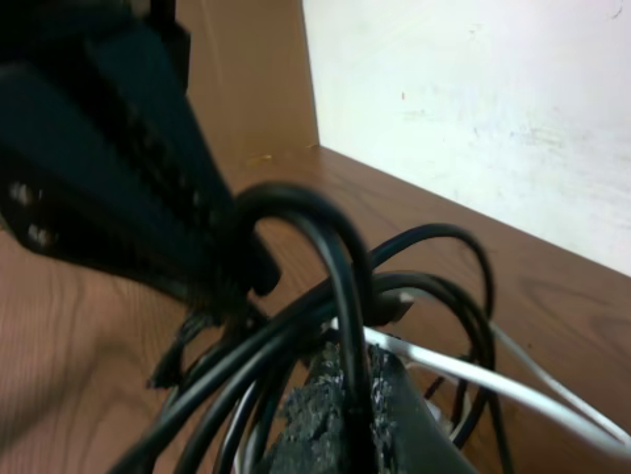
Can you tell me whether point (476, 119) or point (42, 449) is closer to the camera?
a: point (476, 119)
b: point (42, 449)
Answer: b: point (42, 449)
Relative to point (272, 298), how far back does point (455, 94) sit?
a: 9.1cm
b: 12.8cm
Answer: a: 9.1cm
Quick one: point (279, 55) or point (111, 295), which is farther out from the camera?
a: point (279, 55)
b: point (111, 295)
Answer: a: point (279, 55)
